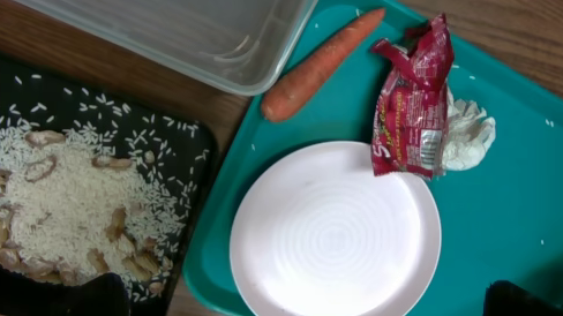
**What is the distance that the fingertips are from the plate at 337,230, in mm? Return JSON.**
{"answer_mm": 243}

